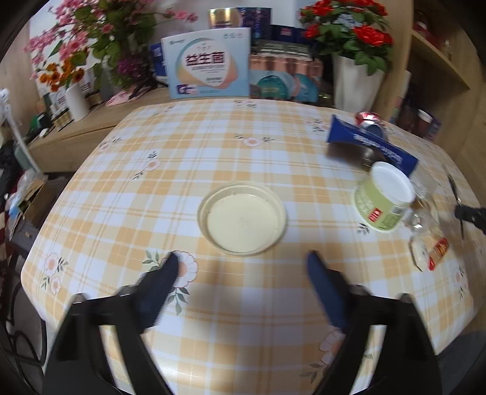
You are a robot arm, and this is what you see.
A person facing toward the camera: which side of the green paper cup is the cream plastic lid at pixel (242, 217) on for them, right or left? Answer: Right.
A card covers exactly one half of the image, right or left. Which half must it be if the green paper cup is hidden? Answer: Right.
